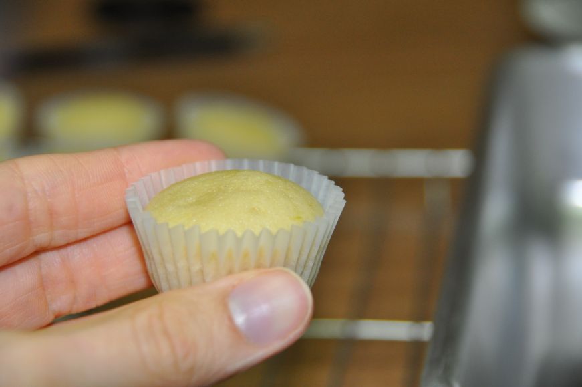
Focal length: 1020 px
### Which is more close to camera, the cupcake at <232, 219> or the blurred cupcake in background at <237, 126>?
The cupcake.

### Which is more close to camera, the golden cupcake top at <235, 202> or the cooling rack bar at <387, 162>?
The golden cupcake top.

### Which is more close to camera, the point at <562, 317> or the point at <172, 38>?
The point at <562, 317>.

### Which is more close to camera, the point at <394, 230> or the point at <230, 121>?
The point at <394, 230>.

